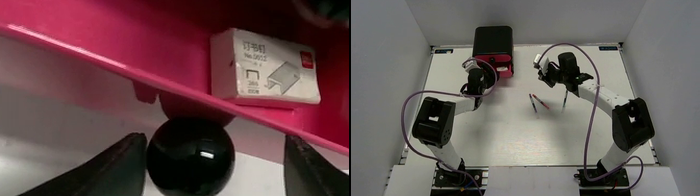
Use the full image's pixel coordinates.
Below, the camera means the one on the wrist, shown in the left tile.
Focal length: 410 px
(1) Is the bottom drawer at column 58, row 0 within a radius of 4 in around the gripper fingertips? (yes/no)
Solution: yes
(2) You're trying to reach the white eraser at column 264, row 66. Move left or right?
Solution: right
